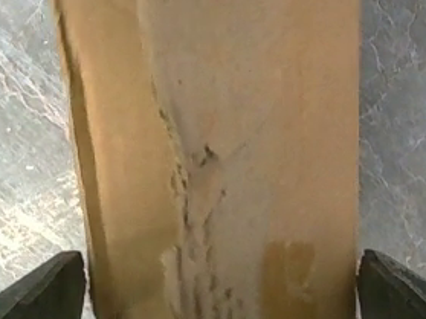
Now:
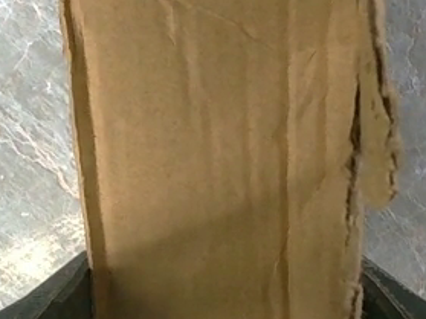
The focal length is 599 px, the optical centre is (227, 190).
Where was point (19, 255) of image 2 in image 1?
[21, 208]
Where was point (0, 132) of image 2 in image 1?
[9, 84]
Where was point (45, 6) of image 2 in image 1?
out of view
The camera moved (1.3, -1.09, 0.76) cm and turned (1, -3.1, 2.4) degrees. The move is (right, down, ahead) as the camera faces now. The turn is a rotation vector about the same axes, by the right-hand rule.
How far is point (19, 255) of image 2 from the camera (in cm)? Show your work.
In image 1: (21, 208)
Lens distortion: small
Without the rotation = (21, 208) rotated by (-1, 3.1, -2.4) degrees = (58, 226)
Shift in x = 58 - 19 = 39 px
Pixels from centre = 58 - 227 = -169 px
Depth = (focal length * move right - pixels from centre * move ahead) / shift = (599 * 1.3 - (-169) * 0.76) / 39 = (778.7 - (-128.44)) / 39 = 907.14 / 39 = 23.3 cm
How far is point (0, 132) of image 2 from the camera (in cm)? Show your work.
In image 1: (9, 84)
Lens distortion: small
Without the rotation = (9, 84) rotated by (-1, 3.1, -2.4) degrees = (42, 105)
Shift in x = 42 - 0 = 42 px
Pixels from centre = 42 - 227 = -185 px
Depth = (focal length * move right - pixels from centre * move ahead) / shift = (599 * 1.3 - (-185) * 0.76) / 42 = (778.7 - (-140.6)) / 42 = 919.3 / 42 = 21.9 cm
